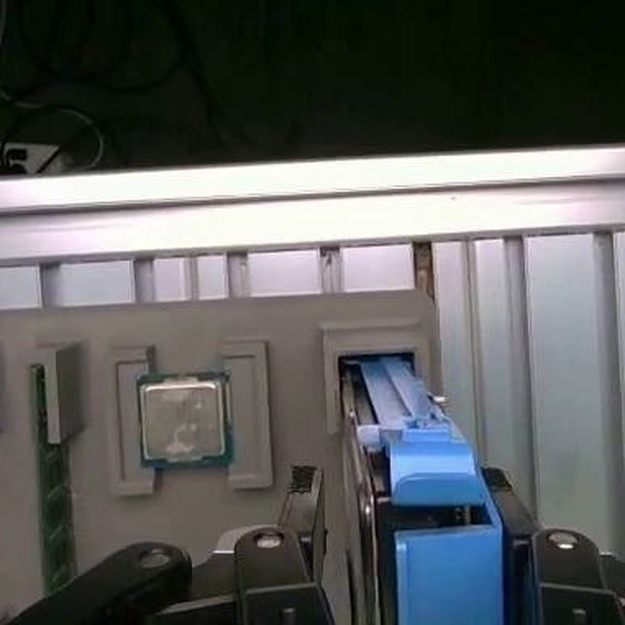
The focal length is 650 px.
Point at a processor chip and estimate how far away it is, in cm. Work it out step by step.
Pixel: (182, 420)
Edge pixels: (138, 422), (228, 417)
Apparent size = √((228 - 138)² + (422 - 417)²) = 90 px
Physical size ≈ 3.6 cm
Depth = focal length · physical size / apparent size = 650 · 3.6 / 90 = 26.0 cm
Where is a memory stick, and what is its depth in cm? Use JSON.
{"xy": [50, 496], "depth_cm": 24.7}
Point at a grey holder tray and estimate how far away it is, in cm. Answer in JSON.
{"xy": [279, 332], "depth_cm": 26.9}
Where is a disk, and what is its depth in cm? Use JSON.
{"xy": [417, 473], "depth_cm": 12.3}
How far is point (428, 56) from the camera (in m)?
1.103
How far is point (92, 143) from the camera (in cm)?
109.2
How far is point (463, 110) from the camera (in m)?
1.106
